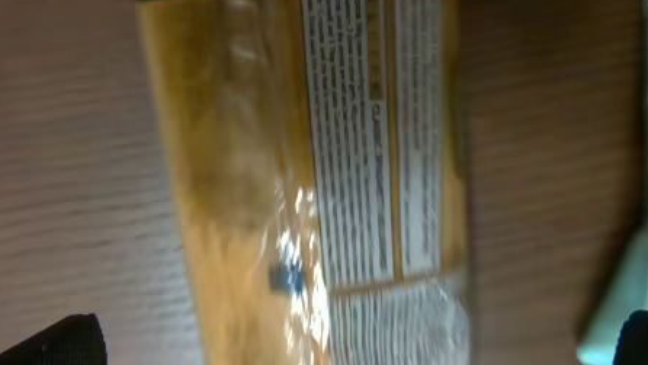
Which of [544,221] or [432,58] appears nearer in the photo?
[432,58]

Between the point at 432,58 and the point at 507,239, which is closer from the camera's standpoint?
the point at 432,58

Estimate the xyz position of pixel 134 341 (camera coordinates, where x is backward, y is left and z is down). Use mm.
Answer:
(-176, 68, 57)

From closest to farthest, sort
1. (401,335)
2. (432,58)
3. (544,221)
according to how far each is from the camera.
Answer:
(432,58)
(401,335)
(544,221)

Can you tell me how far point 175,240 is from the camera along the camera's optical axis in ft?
0.540

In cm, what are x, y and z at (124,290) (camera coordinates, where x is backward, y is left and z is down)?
(-17.1, 6.9, 3.8)

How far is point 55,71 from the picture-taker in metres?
0.151

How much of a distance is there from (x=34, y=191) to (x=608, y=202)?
192 millimetres

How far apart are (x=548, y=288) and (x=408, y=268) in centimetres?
6.8

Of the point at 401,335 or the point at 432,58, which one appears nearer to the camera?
the point at 432,58

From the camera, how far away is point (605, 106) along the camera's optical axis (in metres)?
0.144

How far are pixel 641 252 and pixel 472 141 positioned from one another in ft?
0.201

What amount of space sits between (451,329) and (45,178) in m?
0.138

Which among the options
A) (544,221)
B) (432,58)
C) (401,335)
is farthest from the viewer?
(544,221)

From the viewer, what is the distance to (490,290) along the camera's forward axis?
16.3 centimetres

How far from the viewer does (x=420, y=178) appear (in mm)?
120

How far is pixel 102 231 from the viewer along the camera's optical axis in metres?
0.165

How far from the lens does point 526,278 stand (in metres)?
0.161

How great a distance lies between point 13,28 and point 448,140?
0.133m

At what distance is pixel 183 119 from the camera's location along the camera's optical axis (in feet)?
0.412

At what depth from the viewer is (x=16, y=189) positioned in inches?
6.40

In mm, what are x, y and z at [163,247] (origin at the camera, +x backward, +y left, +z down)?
(-165, 54, 22)

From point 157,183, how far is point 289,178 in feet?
0.200
